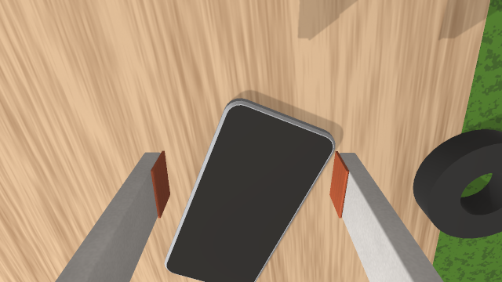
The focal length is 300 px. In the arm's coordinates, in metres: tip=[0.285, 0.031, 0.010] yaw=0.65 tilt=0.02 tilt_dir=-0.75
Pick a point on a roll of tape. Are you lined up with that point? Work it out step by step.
Roll of tape: pixel (452, 178)
Spot straight below the gripper: (249, 115)
Offset right in the picture ≈ 0.121 m
Offset up in the picture ≈ -0.036 m
Picture right, in the arm's axes = (cos(yaw), sin(yaw)) = (cos(0.65), sin(0.65)) = (0.796, 0.605)
Picture up, in the arm's axes = (-sin(yaw), cos(yaw)) = (-0.605, 0.796)
Move = offset right × picture right + offset up × picture up = 0.121 × (0.796, 0.605) + (-0.036) × (-0.605, 0.796) = (0.118, 0.045) m
New position = tip + move = (0.285, 0.031) + (0.118, 0.045) = (0.403, 0.076) m
Distance to move = √(0.118² + 0.045²) = 0.126 m
Lined up (within 0.02 m)? 0.126 ≥ 0.02, so no
